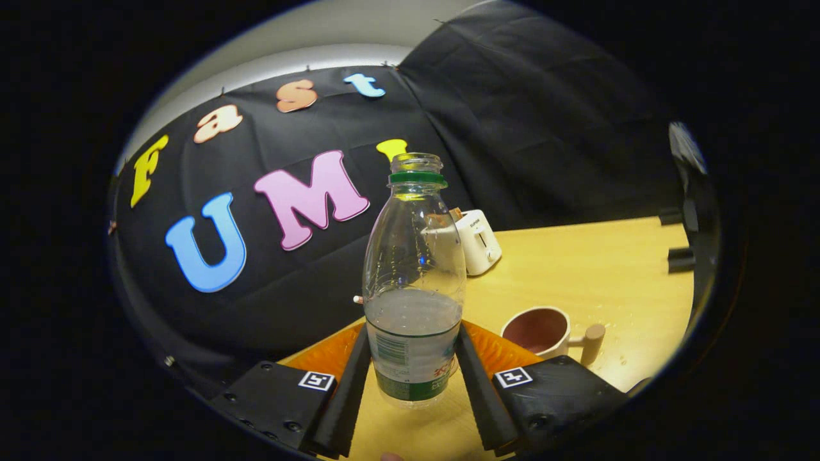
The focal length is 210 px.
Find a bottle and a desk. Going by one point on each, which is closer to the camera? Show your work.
Bottle: at (414, 282), depth ≈ 10.2 cm
Desk: at (596, 269), depth ≈ 29.6 cm
Depths: 10.2 < 29.6
Closer: bottle
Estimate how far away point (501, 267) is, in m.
0.520
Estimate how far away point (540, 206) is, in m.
0.891
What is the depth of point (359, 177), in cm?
72.7
